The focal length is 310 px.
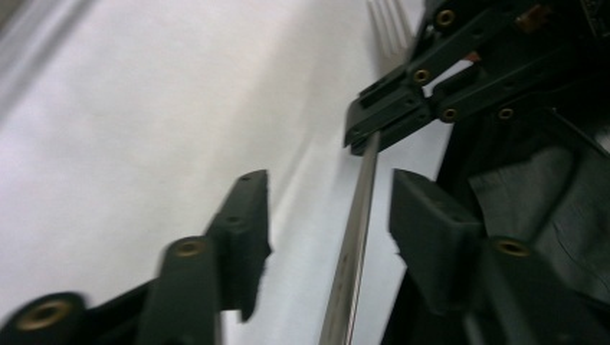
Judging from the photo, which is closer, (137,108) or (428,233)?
(428,233)

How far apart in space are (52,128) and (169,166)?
6.0 centimetres

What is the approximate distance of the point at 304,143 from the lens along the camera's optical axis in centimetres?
18.4

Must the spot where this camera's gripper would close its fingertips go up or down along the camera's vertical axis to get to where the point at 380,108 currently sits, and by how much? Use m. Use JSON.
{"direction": "up", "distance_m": 0.036}

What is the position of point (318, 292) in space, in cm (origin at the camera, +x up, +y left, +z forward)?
(-6.6, -0.7, 17.2)

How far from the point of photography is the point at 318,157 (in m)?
0.184

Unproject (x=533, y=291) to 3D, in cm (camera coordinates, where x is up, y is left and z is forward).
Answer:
(-2.1, -4.1, 5.5)

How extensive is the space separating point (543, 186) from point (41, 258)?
34.4 centimetres

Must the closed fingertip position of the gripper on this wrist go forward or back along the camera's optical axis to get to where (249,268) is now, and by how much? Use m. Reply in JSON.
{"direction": "back", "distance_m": 0.038}

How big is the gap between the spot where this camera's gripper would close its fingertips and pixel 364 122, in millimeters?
46

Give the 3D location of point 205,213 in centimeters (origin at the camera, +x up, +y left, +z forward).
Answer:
(-2.2, 5.3, 16.7)

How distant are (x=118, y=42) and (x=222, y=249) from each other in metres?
0.160

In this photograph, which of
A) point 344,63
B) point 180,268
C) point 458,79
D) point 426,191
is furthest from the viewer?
point 344,63

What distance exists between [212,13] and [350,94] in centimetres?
9.6

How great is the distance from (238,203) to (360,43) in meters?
0.160

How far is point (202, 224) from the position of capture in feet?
0.543

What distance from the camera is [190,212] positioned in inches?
6.52

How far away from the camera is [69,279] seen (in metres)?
0.150

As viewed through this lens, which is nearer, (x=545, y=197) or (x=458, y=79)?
(x=458, y=79)

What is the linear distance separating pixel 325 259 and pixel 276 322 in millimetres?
42

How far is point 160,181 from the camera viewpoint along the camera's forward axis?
6.50 inches

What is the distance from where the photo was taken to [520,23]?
0.118 meters

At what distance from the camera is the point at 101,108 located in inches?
6.51

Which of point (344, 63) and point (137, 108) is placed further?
point (344, 63)

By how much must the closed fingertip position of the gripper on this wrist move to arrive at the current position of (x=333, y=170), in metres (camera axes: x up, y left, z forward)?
(0.009, -0.007, 0.071)

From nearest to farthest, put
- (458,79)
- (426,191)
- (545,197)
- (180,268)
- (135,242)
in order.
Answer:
(180,268), (426,191), (458,79), (135,242), (545,197)

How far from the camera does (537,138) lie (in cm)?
26.6
